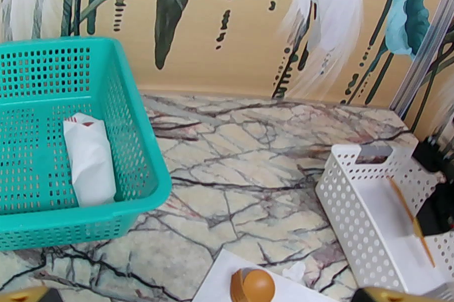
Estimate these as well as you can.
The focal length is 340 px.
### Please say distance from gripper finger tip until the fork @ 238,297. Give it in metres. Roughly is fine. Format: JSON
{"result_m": 0.27}

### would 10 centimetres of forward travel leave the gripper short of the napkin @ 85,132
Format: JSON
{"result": true}

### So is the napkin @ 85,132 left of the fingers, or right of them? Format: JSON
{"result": "left"}

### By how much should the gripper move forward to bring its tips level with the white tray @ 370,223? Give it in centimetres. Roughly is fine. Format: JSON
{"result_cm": 21}

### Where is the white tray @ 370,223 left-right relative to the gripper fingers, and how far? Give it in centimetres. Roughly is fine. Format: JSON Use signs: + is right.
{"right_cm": 22}

